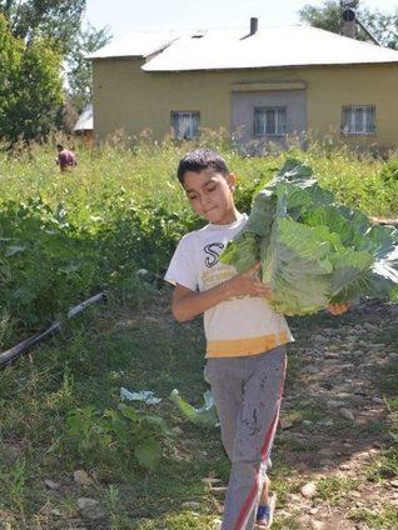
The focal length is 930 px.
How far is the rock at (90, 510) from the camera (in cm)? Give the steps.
Edge pixels: (77, 508), (102, 508)
True size ≈ 10.8 cm
Size in the image = 102 - 77 = 25 px
Depth = focal length * true size / size in the image = 930 * 10.8 / 25 = 401.8 cm
